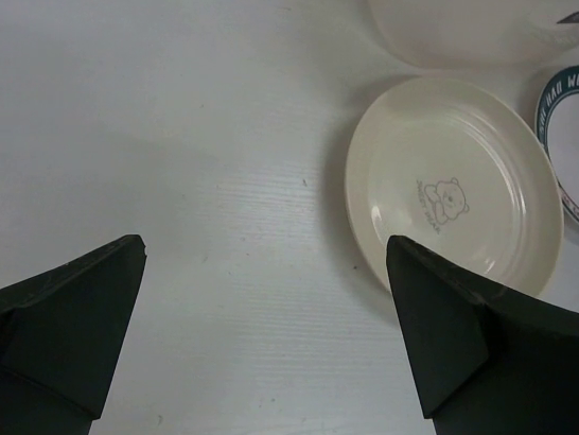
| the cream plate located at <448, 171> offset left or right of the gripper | Right 140 millimetres |
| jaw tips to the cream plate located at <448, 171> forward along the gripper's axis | 152 millimetres |
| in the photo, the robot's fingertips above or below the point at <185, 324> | Above |
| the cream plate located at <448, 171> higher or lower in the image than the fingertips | Higher |
